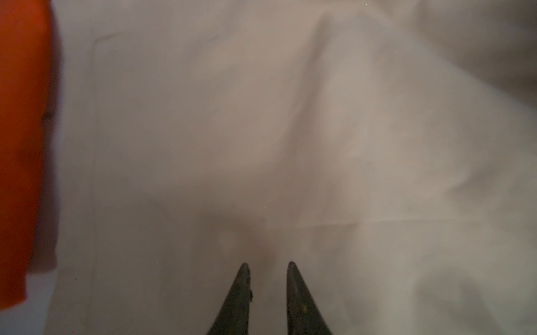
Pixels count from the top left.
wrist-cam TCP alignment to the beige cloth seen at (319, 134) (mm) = 39 to the right, 44 up
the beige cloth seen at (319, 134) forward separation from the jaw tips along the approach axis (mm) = 68
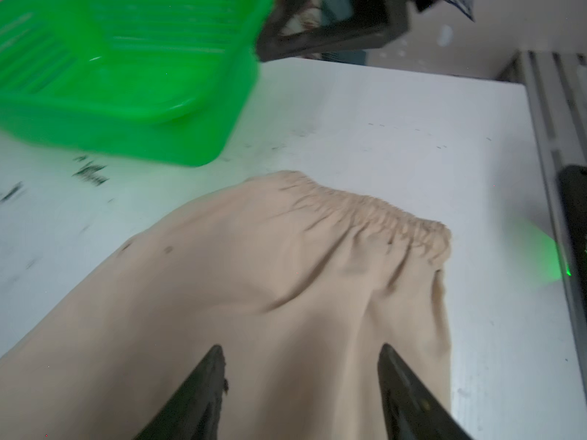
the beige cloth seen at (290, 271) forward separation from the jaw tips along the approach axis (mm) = 97
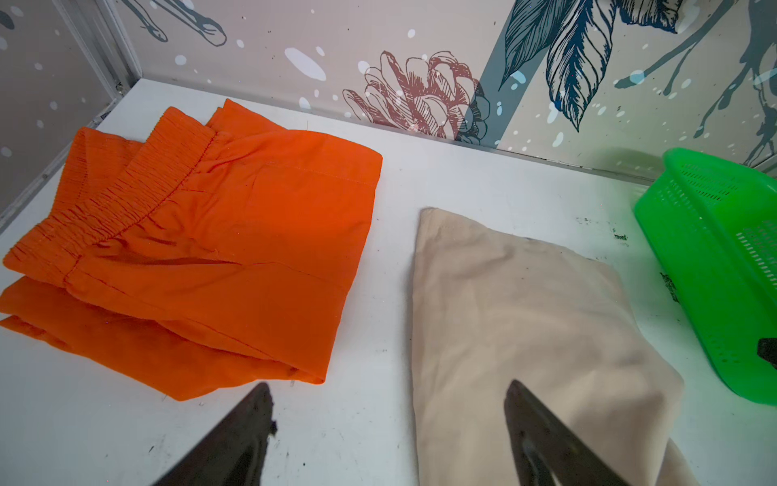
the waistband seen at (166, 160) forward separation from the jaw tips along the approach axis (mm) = 233
